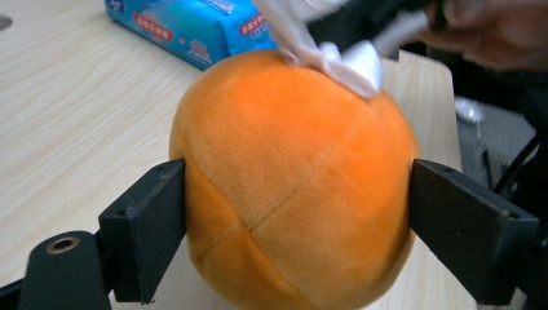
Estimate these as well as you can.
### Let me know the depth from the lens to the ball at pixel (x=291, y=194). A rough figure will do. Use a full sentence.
As far as I can tell, the ball at pixel (x=291, y=194) is 7 cm from the camera.

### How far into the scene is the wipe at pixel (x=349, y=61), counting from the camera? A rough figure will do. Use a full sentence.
The camera sees the wipe at pixel (x=349, y=61) at a depth of 10 cm.

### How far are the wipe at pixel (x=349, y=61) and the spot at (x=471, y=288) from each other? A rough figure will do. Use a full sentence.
A straight line from the wipe at pixel (x=349, y=61) to the spot at (x=471, y=288) would be 8 cm long.

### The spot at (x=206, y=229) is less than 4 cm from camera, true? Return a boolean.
False

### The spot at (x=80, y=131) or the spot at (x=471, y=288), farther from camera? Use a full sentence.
When the spot at (x=80, y=131) and the spot at (x=471, y=288) are compared by camera distance, the farther is the spot at (x=80, y=131).

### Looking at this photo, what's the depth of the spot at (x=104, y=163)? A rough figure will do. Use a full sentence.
The spot at (x=104, y=163) has a depth from the camera of 21 cm.

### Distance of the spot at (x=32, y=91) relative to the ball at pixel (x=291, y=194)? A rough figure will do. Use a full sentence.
The vector from the ball at pixel (x=291, y=194) to the spot at (x=32, y=91) has a length of 29 cm.

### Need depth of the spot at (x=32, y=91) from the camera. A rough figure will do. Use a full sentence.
The distance between the camera and the spot at (x=32, y=91) comes out to 25 cm.

